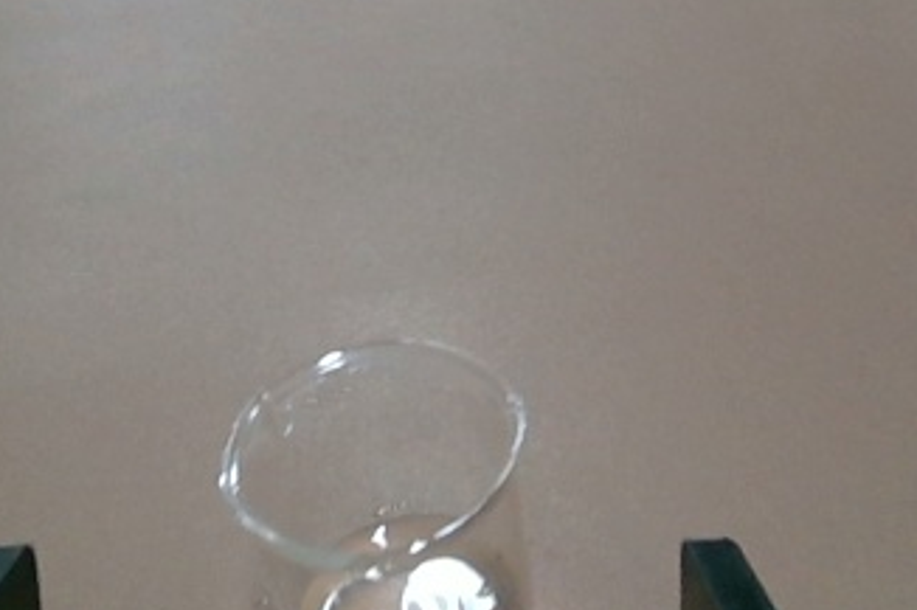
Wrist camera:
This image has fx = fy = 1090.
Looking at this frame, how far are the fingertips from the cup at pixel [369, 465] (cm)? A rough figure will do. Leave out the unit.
9
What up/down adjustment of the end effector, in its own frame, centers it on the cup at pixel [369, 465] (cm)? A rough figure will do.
down by 2
